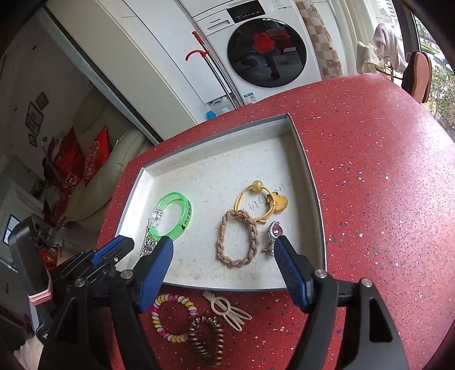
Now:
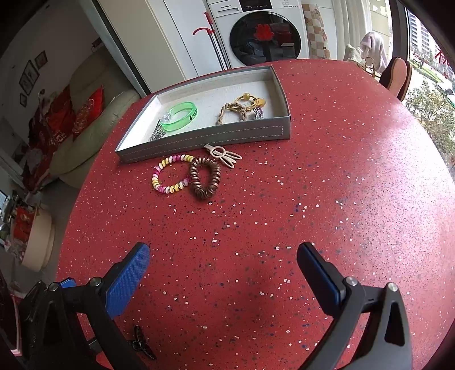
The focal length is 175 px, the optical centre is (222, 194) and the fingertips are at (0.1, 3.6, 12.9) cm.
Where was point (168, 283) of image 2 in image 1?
out of view
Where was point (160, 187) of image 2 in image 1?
[162, 332]
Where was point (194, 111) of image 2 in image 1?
[187, 215]
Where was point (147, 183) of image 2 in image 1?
[148, 316]
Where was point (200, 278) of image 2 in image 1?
out of view
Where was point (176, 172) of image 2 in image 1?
[176, 315]
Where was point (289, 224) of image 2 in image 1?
out of view
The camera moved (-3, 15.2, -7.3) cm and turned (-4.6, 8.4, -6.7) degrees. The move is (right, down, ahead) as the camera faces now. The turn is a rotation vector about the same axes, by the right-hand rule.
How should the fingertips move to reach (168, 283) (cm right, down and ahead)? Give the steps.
In image 1: out of view, so can't triangulate
Depth by eye ~ 16.1 cm
Right of the camera ~ -5.7 cm
Down from the camera ~ 9.3 cm
Offset = (right, down, depth) - fingertips = (-5.7, 9.3, 16.1) - (0.1, 3.6, 12.9) = (-5.8, 5.7, 3.2) cm
Between the fingers? no
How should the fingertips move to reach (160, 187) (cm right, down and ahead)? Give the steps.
In image 1: (162, 332)
Lens distortion: too large to triangulate
Depth by eye ~ 22.3 cm
Right of the camera ~ -8.3 cm
Down from the camera ~ -1.0 cm
Offset = (right, down, depth) - fingertips = (-8.3, -1.0, 22.3) - (0.1, 3.6, 12.9) = (-8.4, -4.6, 9.4) cm
Between the fingers? no
